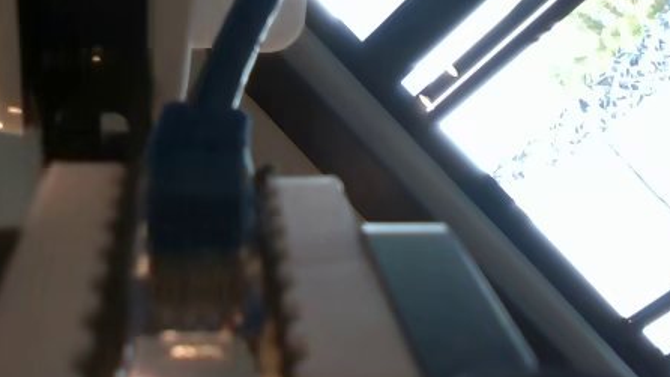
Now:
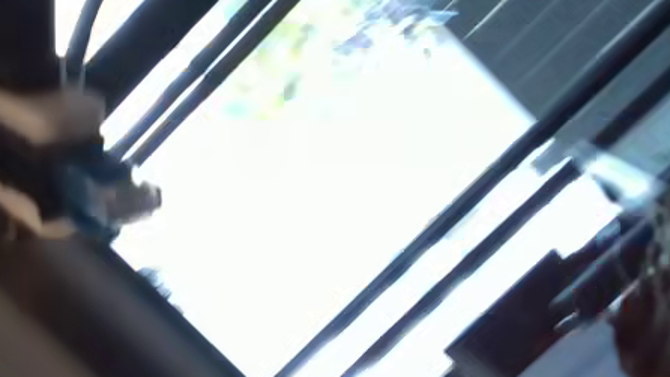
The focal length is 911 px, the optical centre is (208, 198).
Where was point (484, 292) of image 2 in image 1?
out of view
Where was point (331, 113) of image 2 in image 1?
out of view
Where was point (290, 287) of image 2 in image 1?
[655, 226]
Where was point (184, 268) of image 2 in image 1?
[528, 192]
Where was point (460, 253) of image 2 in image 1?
out of view
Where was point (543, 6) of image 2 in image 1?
out of view
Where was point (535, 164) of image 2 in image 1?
out of view
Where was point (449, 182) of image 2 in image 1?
out of view
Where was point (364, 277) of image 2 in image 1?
out of view
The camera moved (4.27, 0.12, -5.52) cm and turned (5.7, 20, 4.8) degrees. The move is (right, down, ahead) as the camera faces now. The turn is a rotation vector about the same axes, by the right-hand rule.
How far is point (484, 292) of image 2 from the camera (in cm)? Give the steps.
In image 1: out of view, so can't triangulate
Depth ~ 247.8 cm
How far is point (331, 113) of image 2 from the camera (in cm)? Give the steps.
In image 1: out of view, so can't triangulate
Depth ~ 273.4 cm
